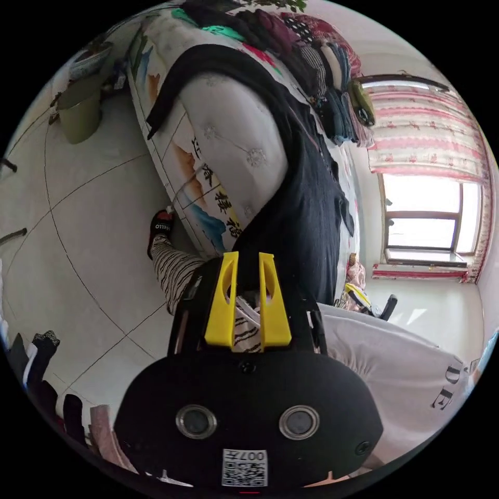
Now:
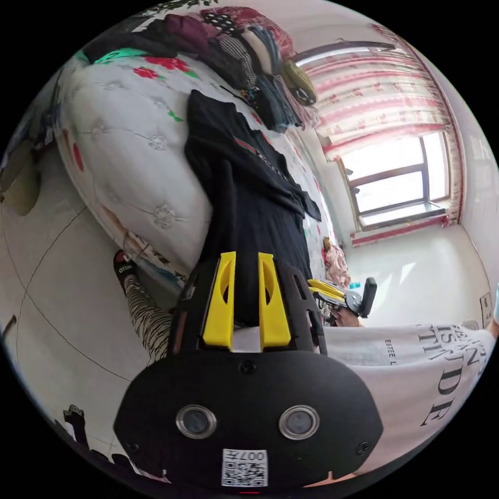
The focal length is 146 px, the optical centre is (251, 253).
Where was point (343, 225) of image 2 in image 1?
[369, 254]
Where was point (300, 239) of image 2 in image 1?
[336, 239]
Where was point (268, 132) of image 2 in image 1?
[327, 140]
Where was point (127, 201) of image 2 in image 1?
[223, 140]
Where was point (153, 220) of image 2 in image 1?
[243, 161]
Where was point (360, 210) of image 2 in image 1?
[389, 243]
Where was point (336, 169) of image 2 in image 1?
[377, 195]
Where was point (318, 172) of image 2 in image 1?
[359, 192]
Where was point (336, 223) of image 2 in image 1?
[363, 249]
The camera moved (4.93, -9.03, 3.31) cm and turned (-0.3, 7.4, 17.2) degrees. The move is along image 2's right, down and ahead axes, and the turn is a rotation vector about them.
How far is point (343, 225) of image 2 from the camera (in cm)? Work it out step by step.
In image 1: (369, 254)
Lens distortion: too large to triangulate
Depth by eye: about 204.3 cm
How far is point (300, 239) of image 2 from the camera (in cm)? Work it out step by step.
In image 1: (336, 239)
Lens distortion: too large to triangulate
Depth by eye: about 49.3 cm
